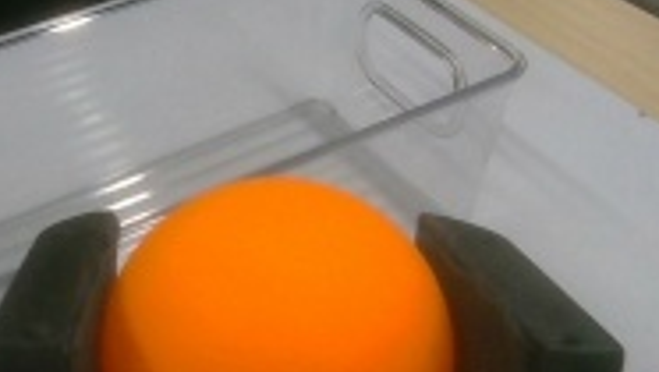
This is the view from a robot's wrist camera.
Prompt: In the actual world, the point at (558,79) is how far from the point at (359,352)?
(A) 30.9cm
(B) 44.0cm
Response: (A) 30.9cm

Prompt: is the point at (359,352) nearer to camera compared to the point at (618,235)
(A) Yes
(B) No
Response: (A) Yes

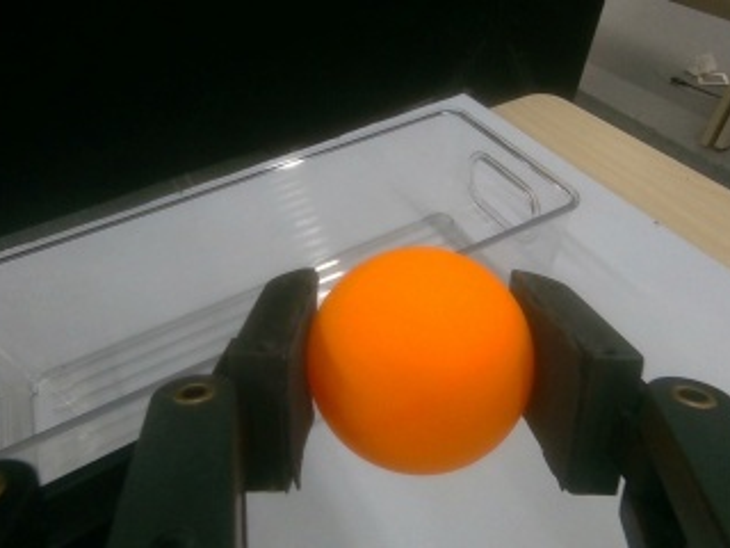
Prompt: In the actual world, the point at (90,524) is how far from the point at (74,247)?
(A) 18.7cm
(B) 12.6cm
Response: (A) 18.7cm

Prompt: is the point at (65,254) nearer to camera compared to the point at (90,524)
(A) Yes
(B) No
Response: (B) No

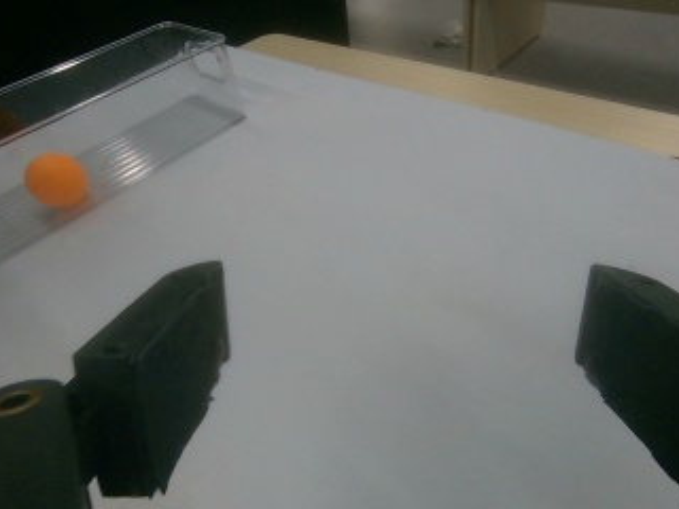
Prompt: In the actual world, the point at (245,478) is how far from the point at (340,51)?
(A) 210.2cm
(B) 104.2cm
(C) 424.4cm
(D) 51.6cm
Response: (D) 51.6cm

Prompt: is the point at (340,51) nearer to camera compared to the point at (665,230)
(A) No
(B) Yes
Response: (A) No

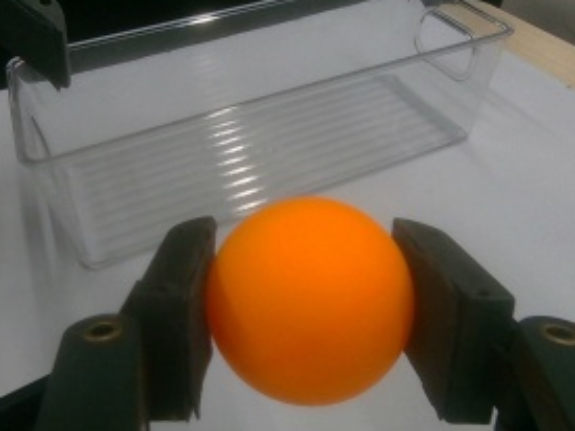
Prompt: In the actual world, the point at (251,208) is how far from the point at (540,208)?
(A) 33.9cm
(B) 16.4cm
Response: (B) 16.4cm

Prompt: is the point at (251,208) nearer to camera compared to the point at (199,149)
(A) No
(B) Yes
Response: (A) No

